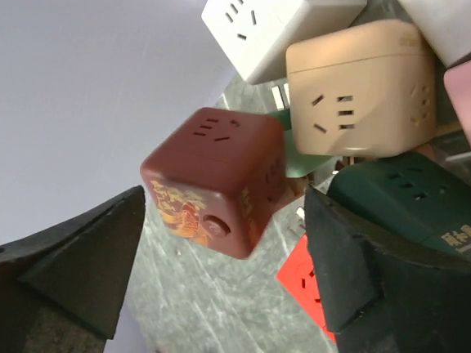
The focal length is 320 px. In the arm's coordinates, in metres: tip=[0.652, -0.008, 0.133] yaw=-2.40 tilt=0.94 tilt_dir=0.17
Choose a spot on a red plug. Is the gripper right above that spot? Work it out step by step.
Red plug: pixel (296, 275)
Going straight down, the gripper lands at: (222, 195)
Error right in the picture ≈ 0.008 m
Error up in the picture ≈ -0.077 m
Picture right, in the arm's axes = (cos(yaw), sin(yaw)) = (cos(-2.40), sin(-2.40)) = (-0.737, -0.675)
Picture up, in the arm's axes = (-sin(yaw), cos(yaw)) = (0.675, -0.737)
Move = error right × picture right + error up × picture up = 0.008 × (-0.737, -0.675) + (-0.077) × (0.675, -0.737) = (-0.058, 0.051) m
New position = tip + move = (0.652, -0.008) + (-0.058, 0.051) = (0.594, 0.043) m
Length of the move = √((-0.058)² + 0.051²) = 0.077 m
Lined up (within 0.02 m)? 0.077 ≥ 0.02, so no
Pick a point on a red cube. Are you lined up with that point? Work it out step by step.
Red cube: pixel (214, 177)
Going straight down, the gripper lands at: (222, 195)
Error right in the picture ≈ 0.007 m (measured parallel to the ground, though from here the point appears left of the landing spot)
Error up in the picture ≈ 0.015 m
Picture right, in the arm's axes = (cos(yaw), sin(yaw)) = (cos(-2.40), sin(-2.40)) = (-0.737, -0.675)
Picture up, in the arm's axes = (-sin(yaw), cos(yaw)) = (0.675, -0.737)
Move = error right × picture right + error up × picture up = 0.007 × (-0.737, -0.675) + 0.015 × (0.675, -0.737) = (0.005, -0.016) m
New position = tip + move = (0.652, -0.008) + (0.005, -0.016) = (0.657, -0.024) m
Length of the move = √(0.005² + (-0.016)²) = 0.017 m
Lined up (within 0.02 m)? 0.017 < 0.02, so yes
